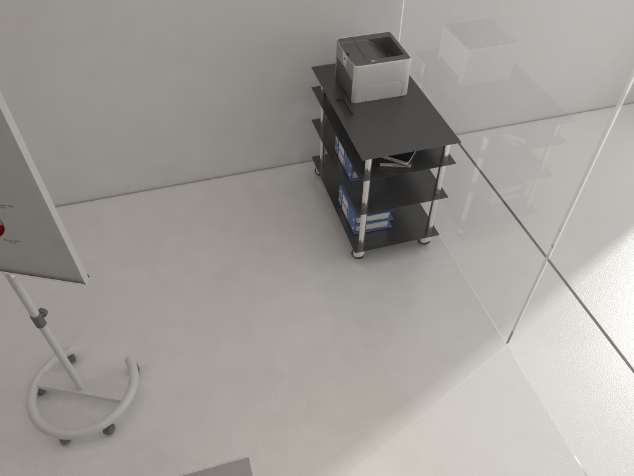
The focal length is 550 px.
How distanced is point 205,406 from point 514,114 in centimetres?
209

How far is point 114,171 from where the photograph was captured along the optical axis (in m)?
3.78

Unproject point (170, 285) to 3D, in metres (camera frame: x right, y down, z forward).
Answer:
(-0.90, 0.29, 3.37)

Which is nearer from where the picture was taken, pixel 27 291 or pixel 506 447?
pixel 506 447

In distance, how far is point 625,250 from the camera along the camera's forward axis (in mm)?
2054

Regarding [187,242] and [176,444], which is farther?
[187,242]

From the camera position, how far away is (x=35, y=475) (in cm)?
258

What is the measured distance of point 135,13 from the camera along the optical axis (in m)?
3.09

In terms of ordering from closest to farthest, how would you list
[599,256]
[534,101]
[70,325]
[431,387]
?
[599,256] < [534,101] < [431,387] < [70,325]

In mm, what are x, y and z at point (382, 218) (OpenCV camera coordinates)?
(410, -122, 3449)

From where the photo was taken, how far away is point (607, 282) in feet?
7.16

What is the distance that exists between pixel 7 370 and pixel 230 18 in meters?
2.34

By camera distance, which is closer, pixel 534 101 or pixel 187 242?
pixel 534 101

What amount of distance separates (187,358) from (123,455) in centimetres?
58

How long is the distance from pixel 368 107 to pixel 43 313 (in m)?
2.01

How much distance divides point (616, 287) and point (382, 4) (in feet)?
7.41

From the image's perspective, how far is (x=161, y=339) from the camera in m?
3.10

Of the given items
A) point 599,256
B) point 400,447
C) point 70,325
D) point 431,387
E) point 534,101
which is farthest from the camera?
point 70,325

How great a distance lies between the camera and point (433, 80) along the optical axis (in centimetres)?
330

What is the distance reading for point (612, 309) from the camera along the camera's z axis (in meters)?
2.19

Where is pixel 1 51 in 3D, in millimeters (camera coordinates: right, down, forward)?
(-1739, -1029, 3027)

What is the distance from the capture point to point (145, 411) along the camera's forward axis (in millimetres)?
2806

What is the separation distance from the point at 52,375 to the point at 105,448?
1.58ft
